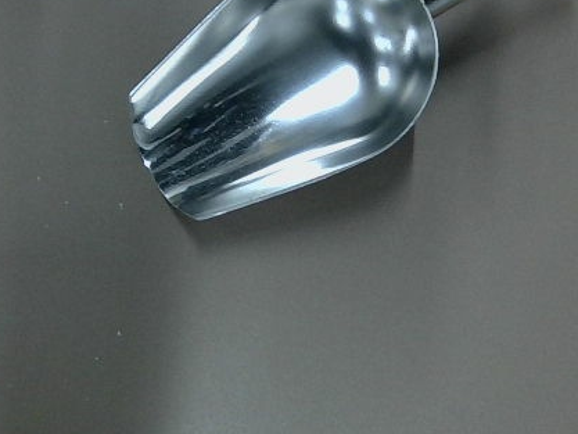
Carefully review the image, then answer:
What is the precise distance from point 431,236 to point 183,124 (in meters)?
0.132

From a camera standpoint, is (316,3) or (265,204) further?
(265,204)

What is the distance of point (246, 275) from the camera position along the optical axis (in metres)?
0.316

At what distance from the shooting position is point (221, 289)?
0.315 metres

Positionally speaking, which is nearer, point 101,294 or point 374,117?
point 374,117

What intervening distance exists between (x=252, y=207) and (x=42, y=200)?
0.345 feet

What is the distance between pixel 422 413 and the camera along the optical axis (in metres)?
0.318

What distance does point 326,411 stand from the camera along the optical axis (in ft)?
1.038

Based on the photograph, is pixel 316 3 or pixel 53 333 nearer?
pixel 316 3

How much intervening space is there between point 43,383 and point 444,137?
23.1 centimetres

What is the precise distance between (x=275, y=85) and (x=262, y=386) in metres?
0.145

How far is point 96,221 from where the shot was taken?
31.3 centimetres

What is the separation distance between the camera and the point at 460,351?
1.046 ft

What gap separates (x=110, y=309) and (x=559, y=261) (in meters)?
0.220

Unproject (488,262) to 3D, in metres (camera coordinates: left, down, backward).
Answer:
(-0.097, 0.022, -0.320)

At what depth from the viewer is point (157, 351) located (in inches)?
12.36

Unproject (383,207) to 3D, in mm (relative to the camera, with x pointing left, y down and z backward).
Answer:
(-46, -5, -318)

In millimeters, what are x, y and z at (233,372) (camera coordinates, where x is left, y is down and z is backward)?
(27, 76, -315)

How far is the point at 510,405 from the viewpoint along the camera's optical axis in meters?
0.320

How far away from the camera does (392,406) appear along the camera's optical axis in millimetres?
318

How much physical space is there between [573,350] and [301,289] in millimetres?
134
